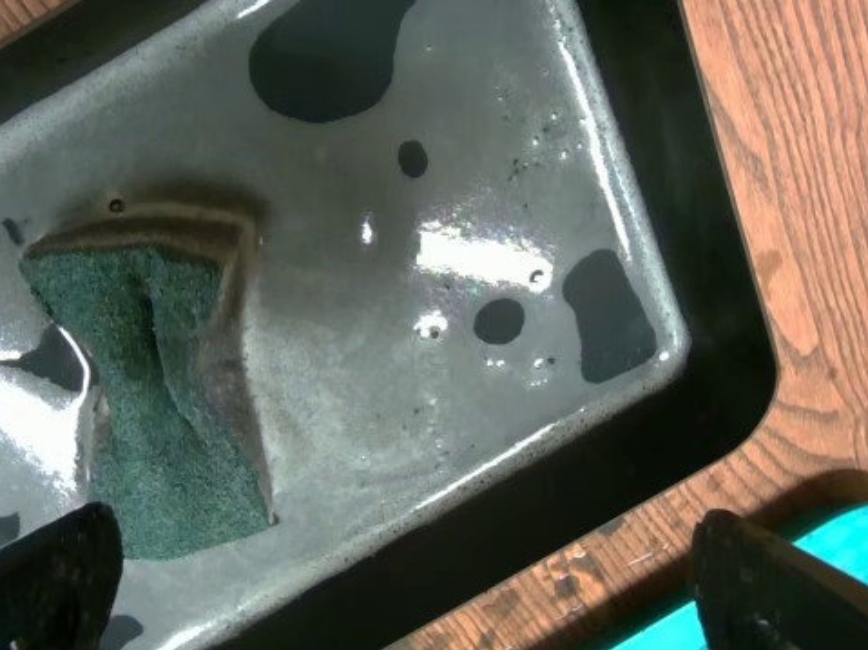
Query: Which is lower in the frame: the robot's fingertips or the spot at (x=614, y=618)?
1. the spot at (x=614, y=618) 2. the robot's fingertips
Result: 1
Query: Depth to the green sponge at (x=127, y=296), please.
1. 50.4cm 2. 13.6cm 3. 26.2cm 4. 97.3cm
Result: 2
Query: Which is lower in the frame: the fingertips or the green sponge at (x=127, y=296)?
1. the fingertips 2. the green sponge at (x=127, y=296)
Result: 1
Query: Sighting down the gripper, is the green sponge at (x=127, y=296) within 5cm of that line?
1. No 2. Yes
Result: 1
